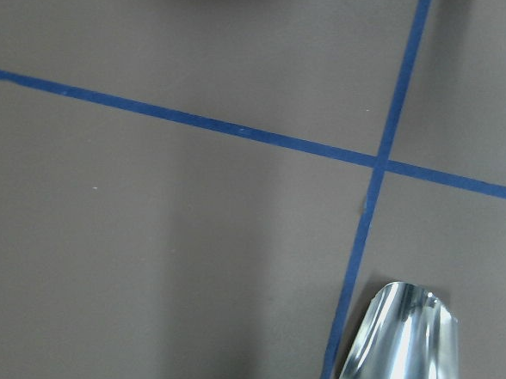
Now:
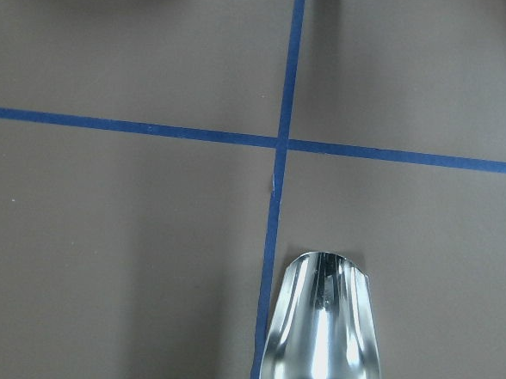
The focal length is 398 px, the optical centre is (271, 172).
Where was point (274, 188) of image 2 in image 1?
[365, 210]
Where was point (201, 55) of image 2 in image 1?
[305, 57]
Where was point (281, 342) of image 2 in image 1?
[356, 370]
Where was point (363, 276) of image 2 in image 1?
[449, 315]
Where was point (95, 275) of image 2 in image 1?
[172, 272]
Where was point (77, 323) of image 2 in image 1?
[149, 316]
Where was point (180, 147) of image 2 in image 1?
[271, 154]
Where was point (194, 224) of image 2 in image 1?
[277, 236]
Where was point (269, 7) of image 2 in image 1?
[387, 10]
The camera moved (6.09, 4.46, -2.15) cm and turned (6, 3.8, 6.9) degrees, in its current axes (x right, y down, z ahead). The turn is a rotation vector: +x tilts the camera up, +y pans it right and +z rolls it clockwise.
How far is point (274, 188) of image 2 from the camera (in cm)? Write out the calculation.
In image 1: (365, 210)
Lens distortion: small
Without the rotation = (365, 210) rotated by (-6, -3.8, -6.9) degrees = (345, 242)
Parallax in x = 345 - 274 = 71 px
Pixels from centre = 345 - 271 = 74 px
Depth = (focal length · move right - pixels from centre · move ahead) / parallax = (398 · 6.09 - 74 · (-2.15)) / 71 = (2423.82 - (-159.1)) / 71 = 2582.92 / 71 = 36.4 cm
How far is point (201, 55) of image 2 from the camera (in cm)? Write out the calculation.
In image 1: (305, 57)
Lens distortion: small
Without the rotation = (305, 57) rotated by (-6, -3.8, -6.9) degrees = (267, 100)
Parallax in x = 267 - 201 = 66 px
Pixels from centre = 267 - 271 = -4 px
Depth = (focal length · move right - pixels from centre · move ahead) / parallax = (398 · 6.09 - (-4) · (-2.15)) / 66 = (2423.82 - 8.6) / 66 = 2415.22 / 66 = 36.6 cm
